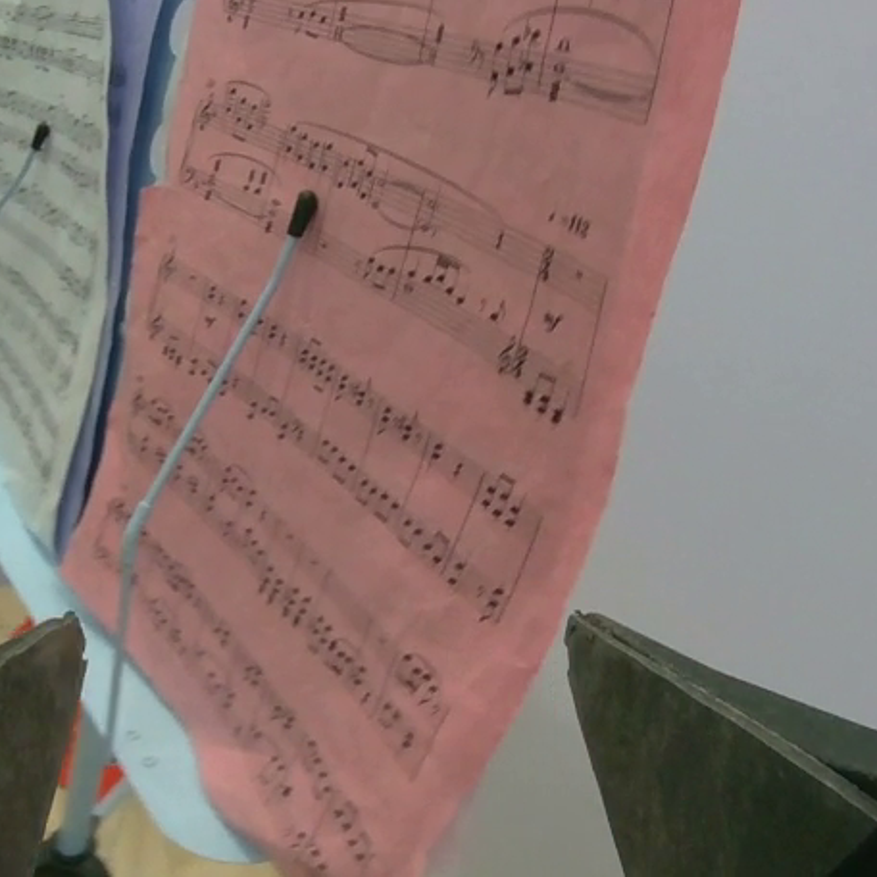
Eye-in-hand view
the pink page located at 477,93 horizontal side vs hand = Right.
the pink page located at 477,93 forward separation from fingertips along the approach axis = 107 millimetres.
